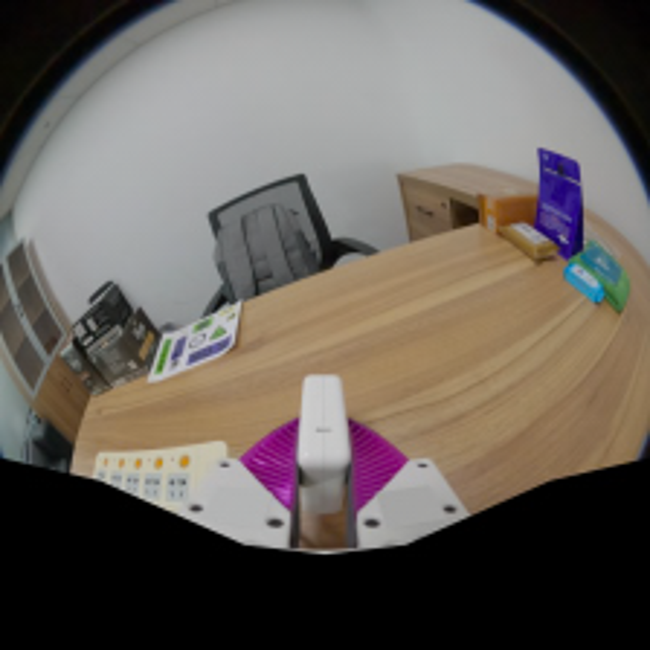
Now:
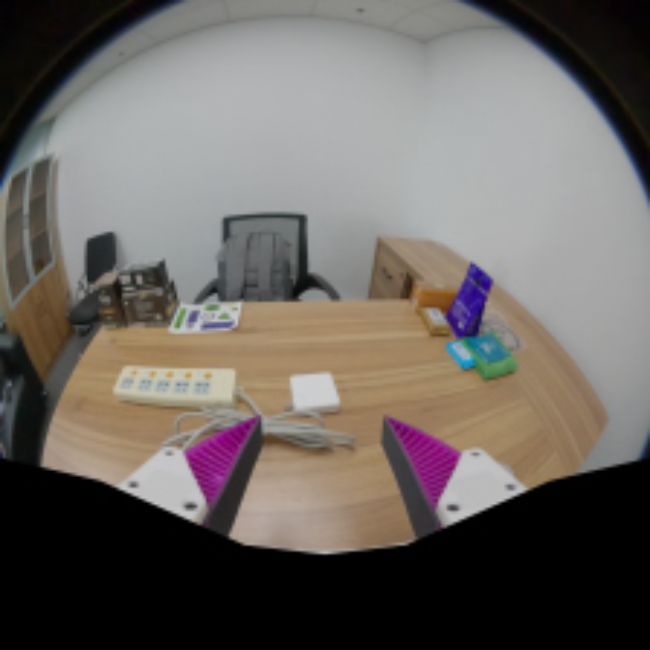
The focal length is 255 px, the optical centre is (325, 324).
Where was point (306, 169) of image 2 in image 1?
[286, 134]
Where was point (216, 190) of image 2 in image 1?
[197, 193]
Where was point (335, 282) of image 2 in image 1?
[368, 240]
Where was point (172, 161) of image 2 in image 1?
[140, 185]
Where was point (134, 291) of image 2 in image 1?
[94, 341]
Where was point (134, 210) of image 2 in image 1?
[122, 250]
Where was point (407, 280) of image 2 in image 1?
[455, 207]
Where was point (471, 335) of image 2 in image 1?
[578, 250]
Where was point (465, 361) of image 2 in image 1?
[595, 290]
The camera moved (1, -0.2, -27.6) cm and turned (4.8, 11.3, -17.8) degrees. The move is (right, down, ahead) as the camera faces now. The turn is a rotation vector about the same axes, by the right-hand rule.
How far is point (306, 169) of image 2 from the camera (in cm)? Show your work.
Match in image 1: (286, 134)
Lens distortion: too large to triangulate
Estimated depth ≈ 141.6 cm
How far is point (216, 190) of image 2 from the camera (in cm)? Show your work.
Match in image 1: (197, 193)
Lens distortion: too large to triangulate
Estimated depth ≈ 136.7 cm
